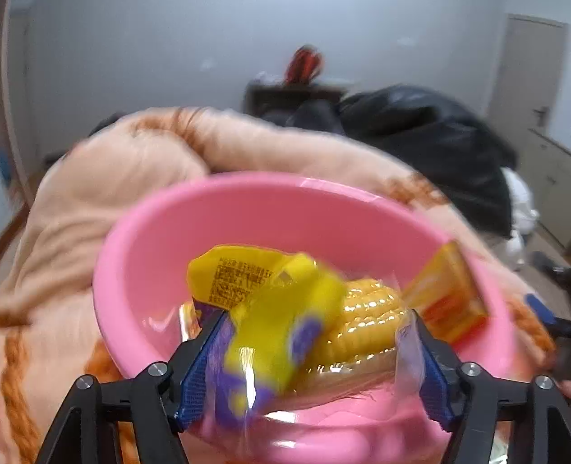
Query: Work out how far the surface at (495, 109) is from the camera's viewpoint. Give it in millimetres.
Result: Around 2828 mm.
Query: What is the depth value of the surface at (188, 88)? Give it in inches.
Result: Its depth is about 103 in.
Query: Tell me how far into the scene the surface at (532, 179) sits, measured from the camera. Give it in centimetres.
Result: Estimated at 218 cm.
